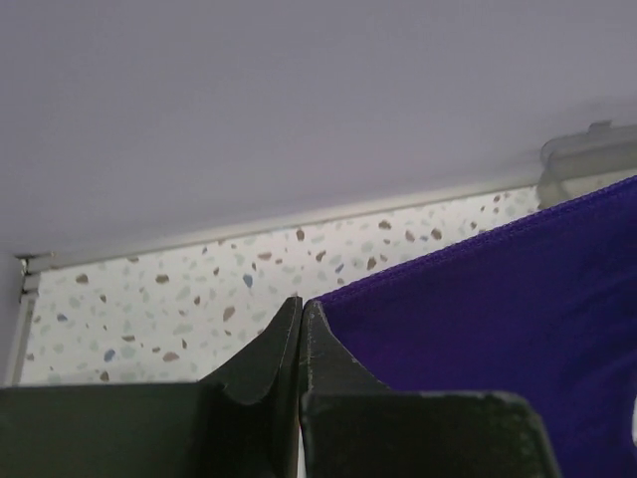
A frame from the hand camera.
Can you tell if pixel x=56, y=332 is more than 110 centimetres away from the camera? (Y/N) N
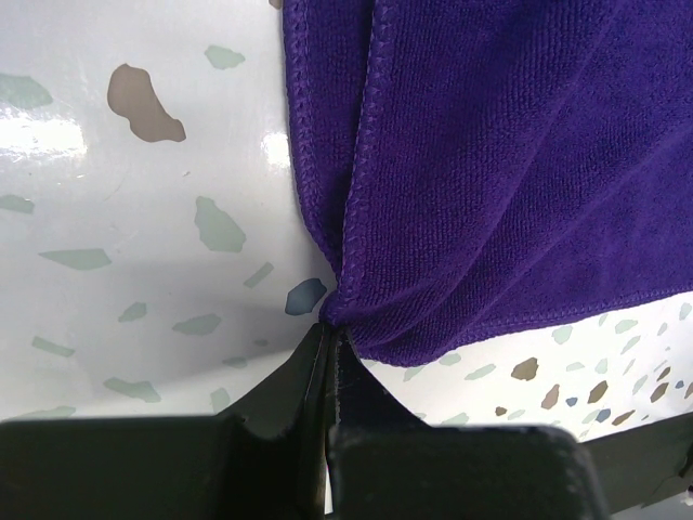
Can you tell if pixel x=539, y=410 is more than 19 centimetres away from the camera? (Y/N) Y
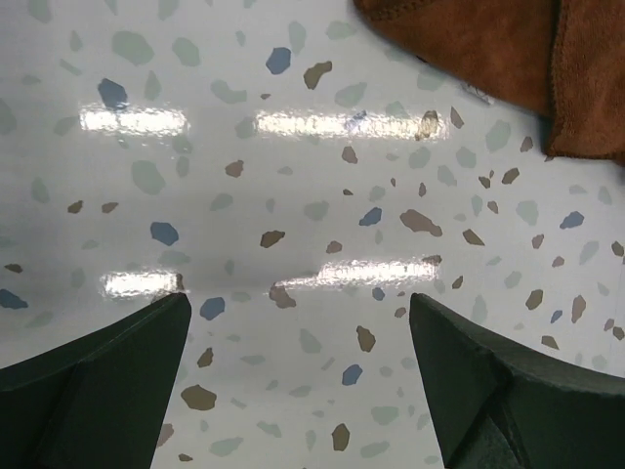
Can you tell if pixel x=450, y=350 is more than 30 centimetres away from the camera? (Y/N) N
